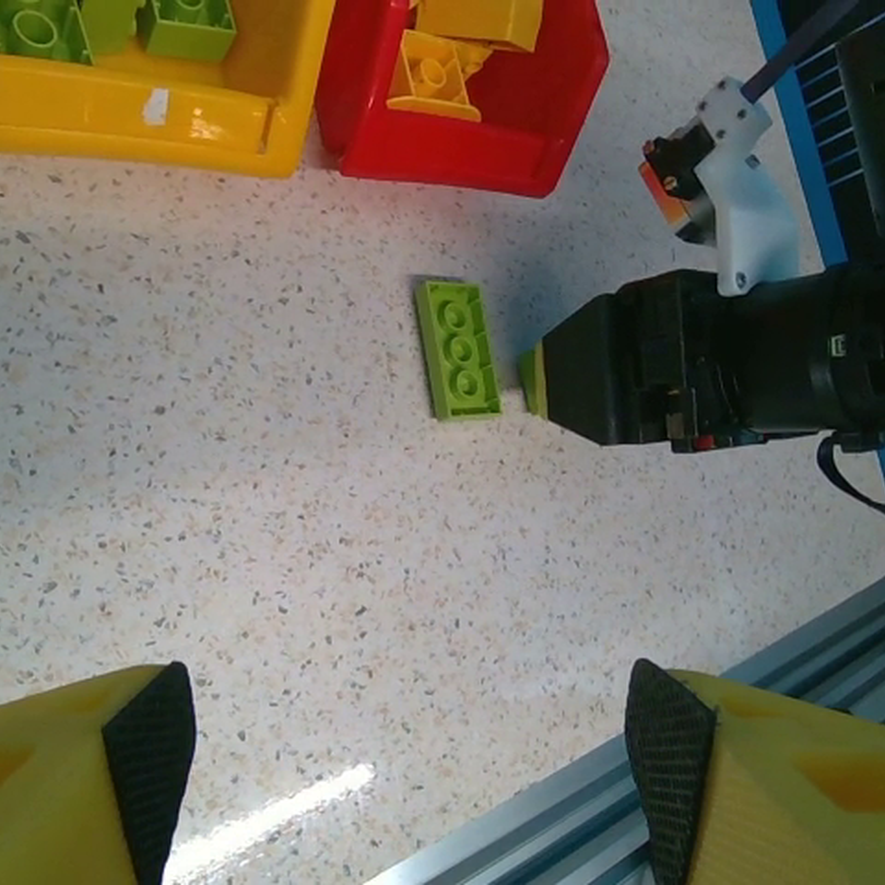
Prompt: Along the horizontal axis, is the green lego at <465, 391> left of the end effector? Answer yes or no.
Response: no

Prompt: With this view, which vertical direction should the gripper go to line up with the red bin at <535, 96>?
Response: up

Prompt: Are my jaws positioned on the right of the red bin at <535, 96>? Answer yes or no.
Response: no

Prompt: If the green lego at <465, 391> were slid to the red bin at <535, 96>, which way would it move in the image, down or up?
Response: up

